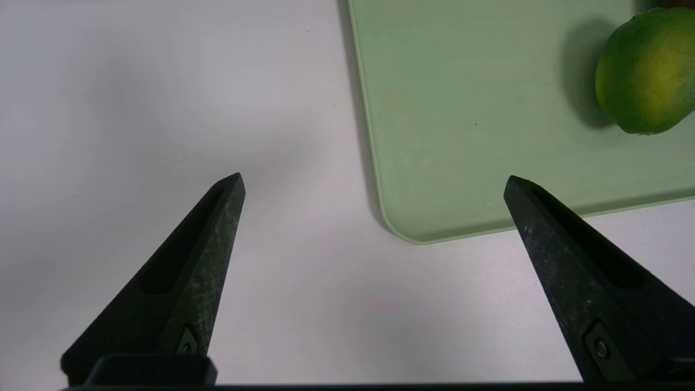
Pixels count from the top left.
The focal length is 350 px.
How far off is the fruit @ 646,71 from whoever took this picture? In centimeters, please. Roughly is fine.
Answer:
Approximately 23 cm.
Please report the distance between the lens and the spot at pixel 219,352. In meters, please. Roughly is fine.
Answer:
0.28 m, roughly.
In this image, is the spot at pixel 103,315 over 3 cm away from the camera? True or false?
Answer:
True.
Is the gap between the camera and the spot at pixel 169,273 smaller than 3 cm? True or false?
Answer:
False.
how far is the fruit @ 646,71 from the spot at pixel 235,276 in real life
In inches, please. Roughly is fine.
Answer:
The distance is about 13 in.
